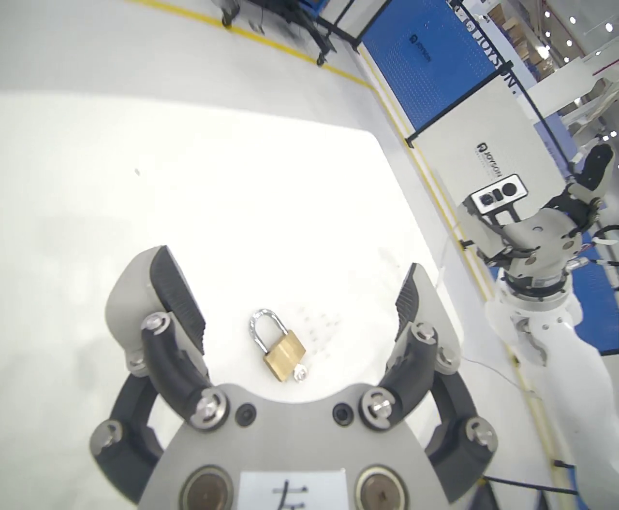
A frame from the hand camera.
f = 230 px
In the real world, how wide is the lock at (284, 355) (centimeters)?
4.2 cm
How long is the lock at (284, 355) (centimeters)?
9.6 cm
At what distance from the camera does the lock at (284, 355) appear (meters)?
0.249 m
